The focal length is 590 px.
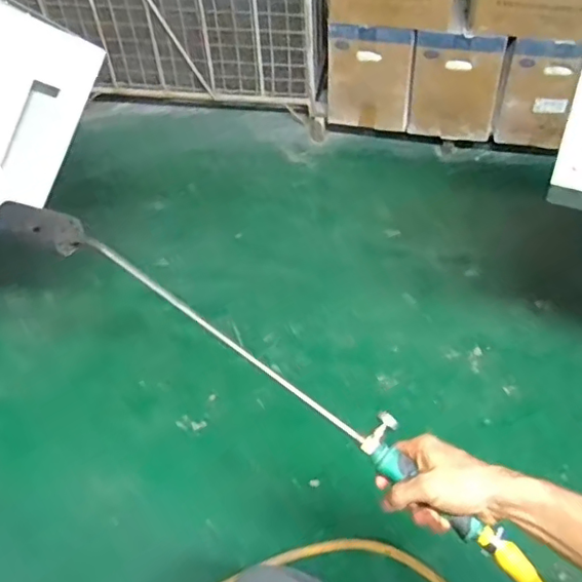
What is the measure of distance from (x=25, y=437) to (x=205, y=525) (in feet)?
1.64

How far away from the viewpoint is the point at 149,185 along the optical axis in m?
2.18

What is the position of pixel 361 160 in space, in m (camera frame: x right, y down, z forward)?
(0.262, -0.480, 2.126)

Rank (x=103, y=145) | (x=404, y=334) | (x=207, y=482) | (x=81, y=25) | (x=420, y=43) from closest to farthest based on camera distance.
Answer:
(x=207, y=482)
(x=404, y=334)
(x=420, y=43)
(x=81, y=25)
(x=103, y=145)

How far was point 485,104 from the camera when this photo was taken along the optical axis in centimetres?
183.7

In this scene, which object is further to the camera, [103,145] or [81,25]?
[103,145]

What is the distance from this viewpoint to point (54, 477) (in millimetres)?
1408

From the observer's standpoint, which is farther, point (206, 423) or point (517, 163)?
point (517, 163)

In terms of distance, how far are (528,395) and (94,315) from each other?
1204mm

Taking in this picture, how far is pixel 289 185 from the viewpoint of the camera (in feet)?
6.90

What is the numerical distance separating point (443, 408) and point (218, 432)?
52.0 cm

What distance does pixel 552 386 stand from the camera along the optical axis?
1387mm

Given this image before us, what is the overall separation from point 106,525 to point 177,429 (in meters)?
0.23

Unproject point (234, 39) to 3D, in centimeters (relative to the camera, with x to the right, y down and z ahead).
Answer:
(-19.9, -90.0, 206.9)

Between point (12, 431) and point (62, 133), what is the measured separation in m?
0.81

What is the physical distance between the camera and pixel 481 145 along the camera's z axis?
196.7 cm

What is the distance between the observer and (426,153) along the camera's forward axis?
2057 mm

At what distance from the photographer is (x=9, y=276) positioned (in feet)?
5.41

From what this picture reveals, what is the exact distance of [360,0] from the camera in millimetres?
1719

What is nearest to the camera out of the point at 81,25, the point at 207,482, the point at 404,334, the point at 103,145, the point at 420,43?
the point at 207,482

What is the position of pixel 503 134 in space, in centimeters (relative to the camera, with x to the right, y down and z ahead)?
(71.2, -52.3, 190.6)

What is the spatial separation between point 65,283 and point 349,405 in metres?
0.90
